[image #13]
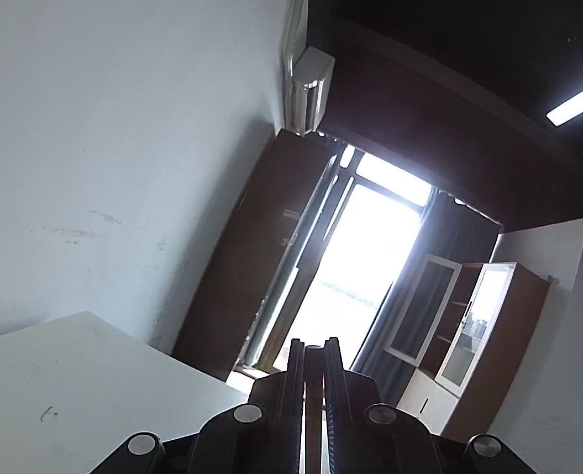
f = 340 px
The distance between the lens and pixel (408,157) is 3.13 m.
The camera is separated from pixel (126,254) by 1.12 m.
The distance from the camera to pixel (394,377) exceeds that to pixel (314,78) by 0.99 m.
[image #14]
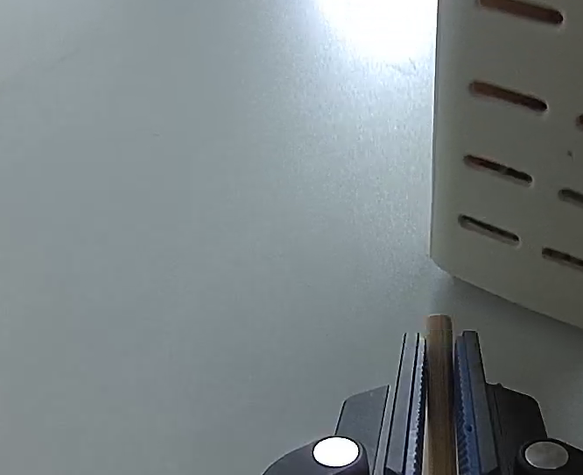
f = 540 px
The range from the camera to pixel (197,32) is 0.33 m.
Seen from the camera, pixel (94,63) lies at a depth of 0.33 m.
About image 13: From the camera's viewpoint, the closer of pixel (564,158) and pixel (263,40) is pixel (263,40).
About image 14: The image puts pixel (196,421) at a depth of 0.16 m.
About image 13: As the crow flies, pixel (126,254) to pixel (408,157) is 2.79 m.
